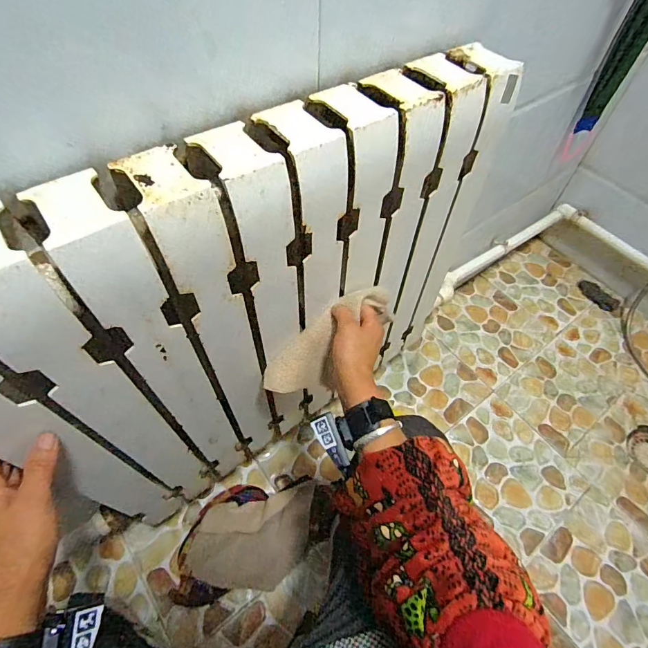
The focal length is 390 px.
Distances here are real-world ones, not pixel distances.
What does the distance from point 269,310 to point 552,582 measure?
0.816m

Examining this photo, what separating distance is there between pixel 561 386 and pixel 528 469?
25.9 cm

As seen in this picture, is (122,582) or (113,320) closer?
(113,320)

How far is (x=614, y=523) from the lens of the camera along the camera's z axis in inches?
33.08

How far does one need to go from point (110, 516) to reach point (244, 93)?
664 millimetres

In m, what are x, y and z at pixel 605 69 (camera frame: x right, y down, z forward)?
(0.571, -0.513, 0.798)

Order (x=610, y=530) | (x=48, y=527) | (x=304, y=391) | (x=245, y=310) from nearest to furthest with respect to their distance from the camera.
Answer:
1. (x=48, y=527)
2. (x=245, y=310)
3. (x=304, y=391)
4. (x=610, y=530)

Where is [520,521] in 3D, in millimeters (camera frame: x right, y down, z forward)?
(430, 432, 834)

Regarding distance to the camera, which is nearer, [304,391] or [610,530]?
[304,391]

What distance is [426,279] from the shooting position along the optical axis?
71.0 centimetres

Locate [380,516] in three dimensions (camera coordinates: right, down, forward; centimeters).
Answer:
(5.8, 19.8, 39.4)

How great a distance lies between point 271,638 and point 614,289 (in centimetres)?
126.1

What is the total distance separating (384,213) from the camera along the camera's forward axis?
0.489 metres

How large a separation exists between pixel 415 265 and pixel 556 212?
78.9 cm

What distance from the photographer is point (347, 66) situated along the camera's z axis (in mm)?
445

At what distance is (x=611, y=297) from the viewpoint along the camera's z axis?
1124mm

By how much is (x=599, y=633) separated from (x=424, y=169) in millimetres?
930

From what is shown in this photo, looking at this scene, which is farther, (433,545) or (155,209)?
(433,545)

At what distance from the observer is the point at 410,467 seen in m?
0.400

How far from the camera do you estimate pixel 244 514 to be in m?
0.785

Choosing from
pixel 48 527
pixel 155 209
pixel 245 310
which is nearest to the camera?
pixel 155 209

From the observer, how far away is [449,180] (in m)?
0.535

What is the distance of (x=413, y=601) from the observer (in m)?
0.311
